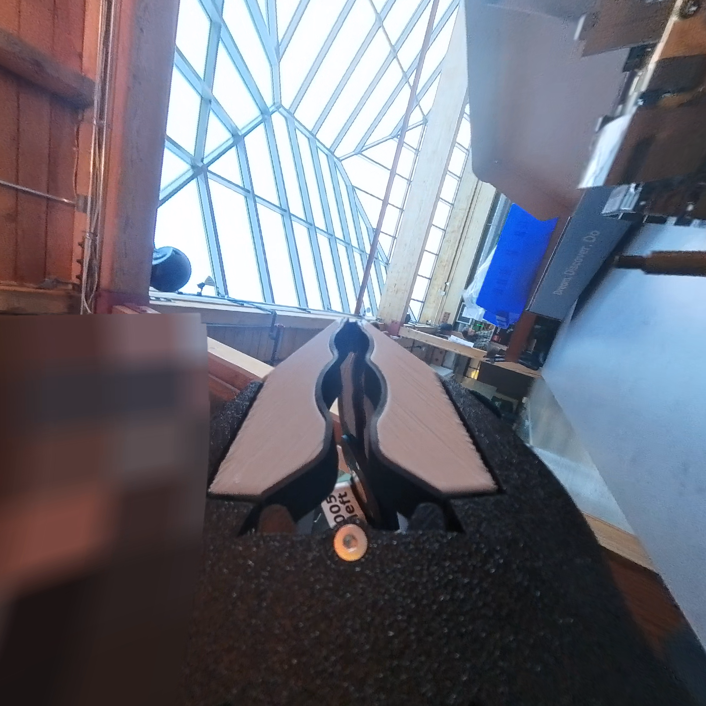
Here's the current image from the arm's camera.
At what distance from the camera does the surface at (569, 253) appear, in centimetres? 38.4 cm
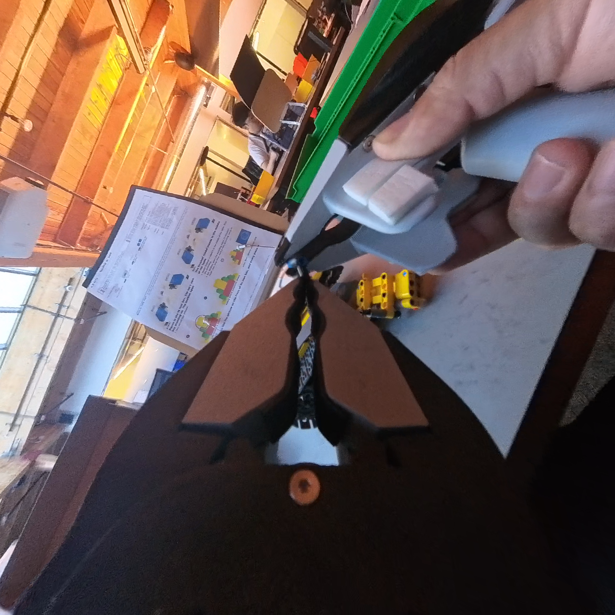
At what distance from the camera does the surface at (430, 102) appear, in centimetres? 8.9 cm
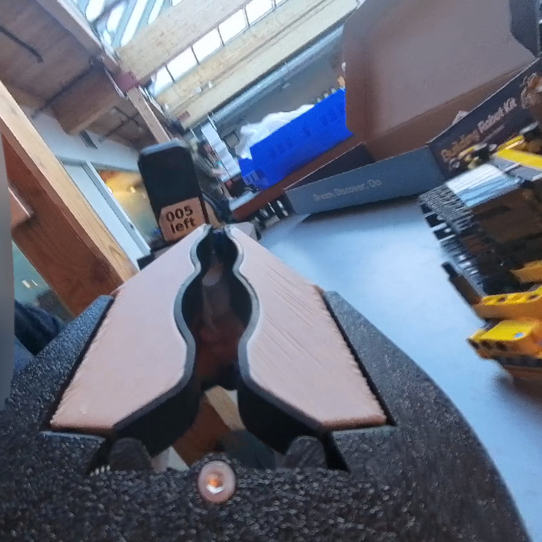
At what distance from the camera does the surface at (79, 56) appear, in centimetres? 419.7 cm
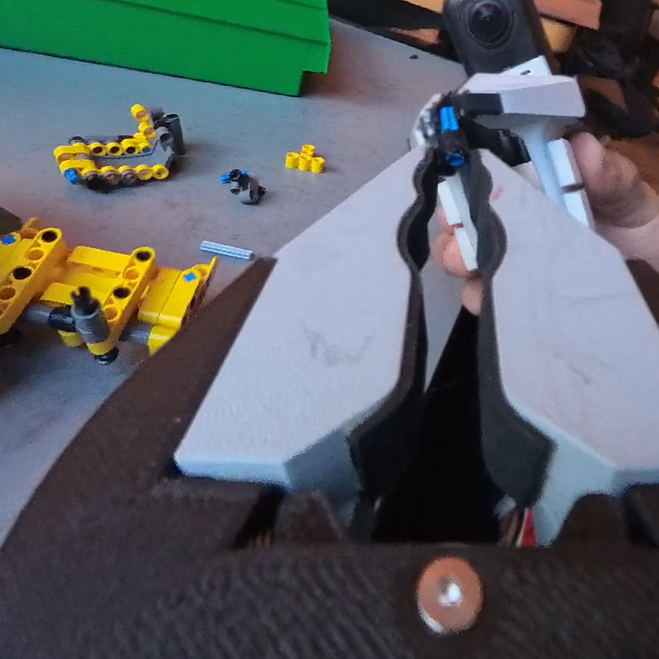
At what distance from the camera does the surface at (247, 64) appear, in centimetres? 42.1 cm
